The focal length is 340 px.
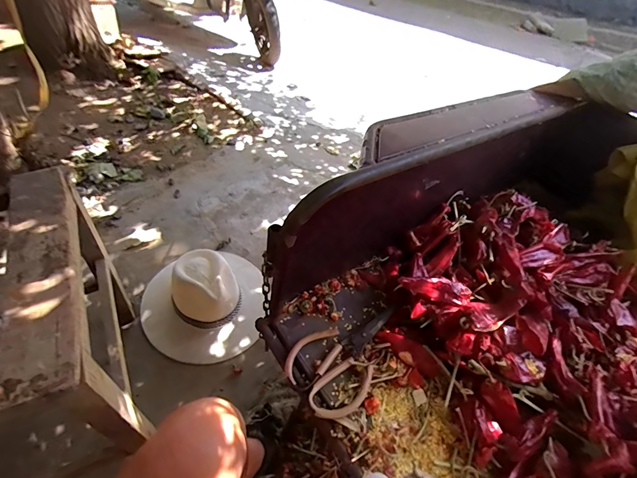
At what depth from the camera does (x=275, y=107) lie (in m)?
1.95

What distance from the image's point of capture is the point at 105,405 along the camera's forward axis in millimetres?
431

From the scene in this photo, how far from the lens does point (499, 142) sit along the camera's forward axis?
660 mm

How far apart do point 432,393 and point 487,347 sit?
0.09 m

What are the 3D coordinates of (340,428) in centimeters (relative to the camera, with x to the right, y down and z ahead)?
(2.6, 22.5, 40.7)

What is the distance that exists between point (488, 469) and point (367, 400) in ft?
0.51

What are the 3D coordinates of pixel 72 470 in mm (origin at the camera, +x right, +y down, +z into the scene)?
(-402, 376, 558)

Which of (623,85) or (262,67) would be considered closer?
(623,85)

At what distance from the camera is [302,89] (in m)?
2.13

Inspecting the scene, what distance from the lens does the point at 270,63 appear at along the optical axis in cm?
234.5

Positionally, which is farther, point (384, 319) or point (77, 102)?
point (77, 102)

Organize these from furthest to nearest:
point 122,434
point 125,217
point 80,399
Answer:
point 125,217 > point 122,434 > point 80,399

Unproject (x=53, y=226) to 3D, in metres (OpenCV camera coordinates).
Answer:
(-0.386, -0.018, 0.498)

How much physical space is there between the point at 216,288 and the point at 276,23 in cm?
192.7

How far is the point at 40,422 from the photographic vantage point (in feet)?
2.27

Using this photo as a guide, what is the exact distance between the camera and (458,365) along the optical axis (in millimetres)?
442

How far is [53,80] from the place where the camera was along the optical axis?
1.55 meters

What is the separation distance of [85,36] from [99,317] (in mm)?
1372

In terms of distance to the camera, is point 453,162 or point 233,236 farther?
point 233,236

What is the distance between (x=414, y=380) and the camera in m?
0.46

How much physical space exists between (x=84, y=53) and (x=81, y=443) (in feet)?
5.46

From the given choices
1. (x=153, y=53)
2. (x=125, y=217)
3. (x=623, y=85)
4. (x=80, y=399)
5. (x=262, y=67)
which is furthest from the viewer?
(x=262, y=67)

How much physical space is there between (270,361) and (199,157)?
0.96 meters
